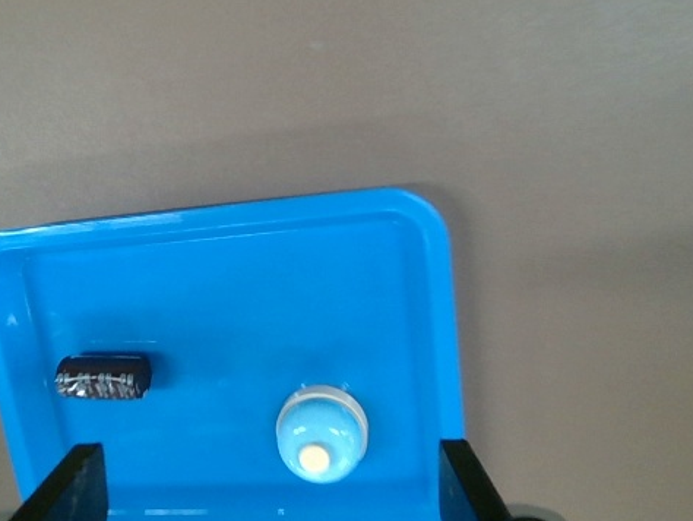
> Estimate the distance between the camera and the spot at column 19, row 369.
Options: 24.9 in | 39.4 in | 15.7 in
15.7 in
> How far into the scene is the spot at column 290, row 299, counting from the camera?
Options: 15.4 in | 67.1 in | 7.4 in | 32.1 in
15.4 in
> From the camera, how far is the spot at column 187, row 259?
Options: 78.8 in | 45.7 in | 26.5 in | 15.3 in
15.3 in
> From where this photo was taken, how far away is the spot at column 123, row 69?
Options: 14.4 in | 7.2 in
14.4 in
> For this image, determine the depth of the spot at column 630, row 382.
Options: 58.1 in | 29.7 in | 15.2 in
15.2 in
